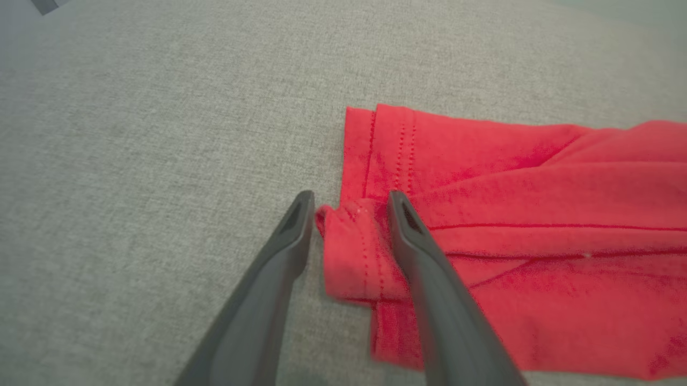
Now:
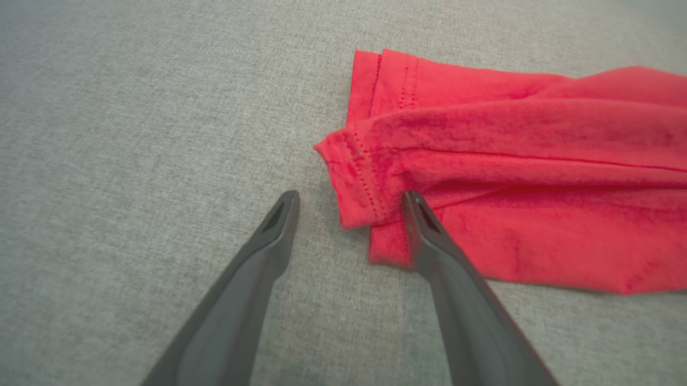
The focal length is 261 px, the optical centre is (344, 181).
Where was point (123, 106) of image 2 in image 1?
[95, 174]
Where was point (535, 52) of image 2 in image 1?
[538, 86]
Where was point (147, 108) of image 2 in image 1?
[121, 177]
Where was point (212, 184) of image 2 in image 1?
[193, 269]
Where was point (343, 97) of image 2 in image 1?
[336, 154]
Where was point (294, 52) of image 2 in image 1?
[282, 100]
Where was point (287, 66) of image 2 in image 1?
[275, 118]
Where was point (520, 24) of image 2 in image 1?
[519, 54]
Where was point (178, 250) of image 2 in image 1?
[158, 353]
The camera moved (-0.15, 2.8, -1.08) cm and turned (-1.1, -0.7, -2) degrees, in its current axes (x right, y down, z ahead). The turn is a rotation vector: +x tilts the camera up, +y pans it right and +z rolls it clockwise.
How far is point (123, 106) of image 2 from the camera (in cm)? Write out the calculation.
In image 1: (95, 174)
Lens distortion: too large to triangulate
Estimated depth ≈ 12.3 cm
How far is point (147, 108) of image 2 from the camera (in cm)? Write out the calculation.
In image 1: (121, 177)
Lens distortion: too large to triangulate
Estimated depth ≈ 12.3 cm
